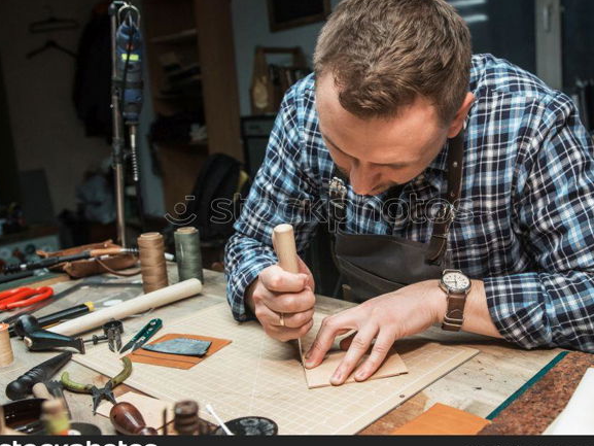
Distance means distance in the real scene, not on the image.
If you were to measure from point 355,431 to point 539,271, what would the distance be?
72 cm

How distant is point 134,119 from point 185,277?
52 cm

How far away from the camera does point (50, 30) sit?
5.62m

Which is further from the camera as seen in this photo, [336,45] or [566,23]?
[566,23]

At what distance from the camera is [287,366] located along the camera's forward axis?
1069 mm

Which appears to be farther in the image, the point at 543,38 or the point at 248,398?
the point at 543,38

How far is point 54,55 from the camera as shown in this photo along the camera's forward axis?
5.71 metres

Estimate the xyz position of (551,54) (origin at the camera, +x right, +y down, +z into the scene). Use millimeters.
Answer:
(1439, -956, 3252)

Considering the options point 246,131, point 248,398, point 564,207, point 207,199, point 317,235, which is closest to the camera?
point 248,398

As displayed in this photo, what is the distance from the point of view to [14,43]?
547 centimetres

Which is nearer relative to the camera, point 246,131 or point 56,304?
point 56,304

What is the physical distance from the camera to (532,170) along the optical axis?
1.22 m

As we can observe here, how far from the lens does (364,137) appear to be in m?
0.99

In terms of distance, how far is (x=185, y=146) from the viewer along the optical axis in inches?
207

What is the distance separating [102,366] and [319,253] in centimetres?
99

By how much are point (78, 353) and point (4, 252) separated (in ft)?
8.49

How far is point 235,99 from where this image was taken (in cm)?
459

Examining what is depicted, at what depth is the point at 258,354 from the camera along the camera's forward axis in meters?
1.13

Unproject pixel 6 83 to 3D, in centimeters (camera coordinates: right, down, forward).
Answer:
(-266, -127, 546)

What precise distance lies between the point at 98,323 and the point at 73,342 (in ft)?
0.44

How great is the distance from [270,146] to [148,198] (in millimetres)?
4473

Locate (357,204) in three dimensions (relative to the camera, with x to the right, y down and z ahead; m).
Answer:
(0.15, -0.05, 1.46)

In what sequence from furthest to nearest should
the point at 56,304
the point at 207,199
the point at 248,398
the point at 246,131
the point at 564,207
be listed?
1. the point at 246,131
2. the point at 207,199
3. the point at 56,304
4. the point at 564,207
5. the point at 248,398
